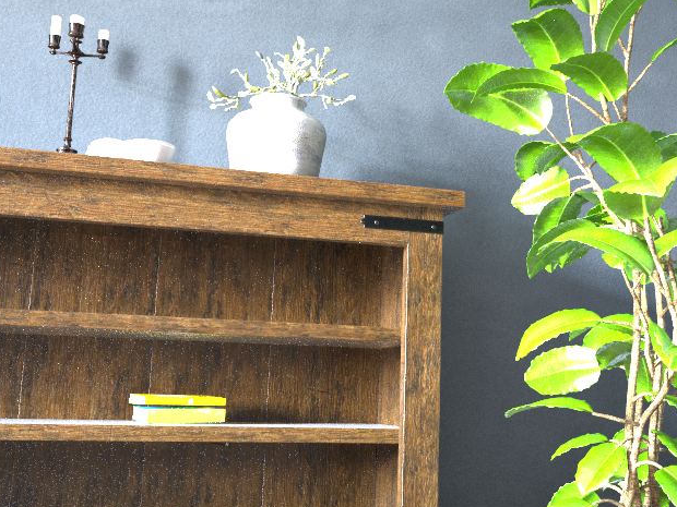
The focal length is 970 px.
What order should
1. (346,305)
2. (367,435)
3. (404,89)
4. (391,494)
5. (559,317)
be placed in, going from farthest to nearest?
(404,89) > (346,305) > (391,494) > (367,435) > (559,317)

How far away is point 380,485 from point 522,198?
32.5 inches

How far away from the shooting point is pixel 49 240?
2.44 m

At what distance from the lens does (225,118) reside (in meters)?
2.64

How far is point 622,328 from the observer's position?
205cm

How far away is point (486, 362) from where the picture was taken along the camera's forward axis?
275cm

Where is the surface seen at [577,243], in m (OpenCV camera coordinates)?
(0.54, -0.02, 2.15)

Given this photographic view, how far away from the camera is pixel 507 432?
108 inches

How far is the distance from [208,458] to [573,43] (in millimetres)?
1389

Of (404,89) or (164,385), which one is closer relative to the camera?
(164,385)

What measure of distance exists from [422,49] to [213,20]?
2.00 ft

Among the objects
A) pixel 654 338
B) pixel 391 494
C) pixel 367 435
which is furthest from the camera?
pixel 391 494

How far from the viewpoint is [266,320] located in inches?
101

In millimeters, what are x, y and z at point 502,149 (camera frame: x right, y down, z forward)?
(489, -309, 2848)

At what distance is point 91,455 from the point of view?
2402 mm

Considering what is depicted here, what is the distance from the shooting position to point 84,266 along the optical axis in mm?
2452

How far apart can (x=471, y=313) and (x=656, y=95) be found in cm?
97

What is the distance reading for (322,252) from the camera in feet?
8.58

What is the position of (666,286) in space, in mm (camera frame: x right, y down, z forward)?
(623, 63, 1807)

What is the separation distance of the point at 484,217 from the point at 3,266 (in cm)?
130

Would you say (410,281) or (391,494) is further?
(391,494)

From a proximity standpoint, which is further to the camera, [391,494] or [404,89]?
[404,89]

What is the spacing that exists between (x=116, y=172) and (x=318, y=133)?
510 mm
